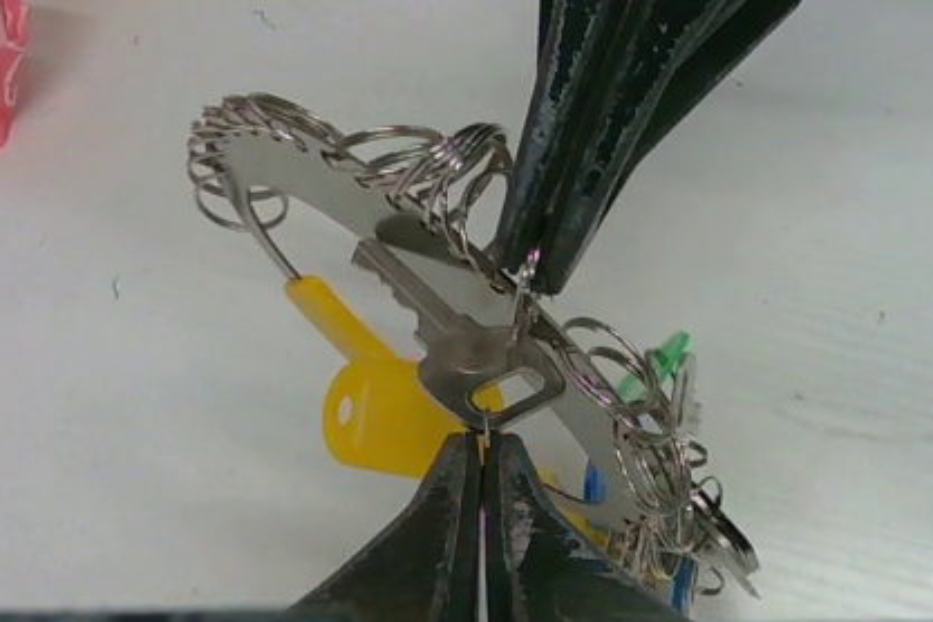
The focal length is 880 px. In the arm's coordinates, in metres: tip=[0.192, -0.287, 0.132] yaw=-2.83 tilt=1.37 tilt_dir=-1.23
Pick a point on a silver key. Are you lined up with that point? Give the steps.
Silver key: at (470, 356)
Where the gripper would land if lowered vertically: (550, 595)
Error right in the image ≈ -0.001 m
Error up in the image ≈ 0.014 m
Image right, in the arm's axes = (cos(yaw), sin(yaw)) = (cos(-2.83), sin(-2.83)) = (-0.952, -0.307)
Image up, in the arm's axes = (-sin(yaw), cos(yaw)) = (0.307, -0.952)
Move = error right × image right + error up × image up = -0.001 × (-0.952, -0.307) + 0.014 × (0.307, -0.952) = (0.005, -0.013) m
New position = tip + move = (0.192, -0.287) + (0.005, -0.013) = (0.197, -0.300) m
Length of the move = √(0.005² + (-0.013)²) = 0.014 m
Lined up (within 0.02 m)? 0.014 < 0.02, so yes
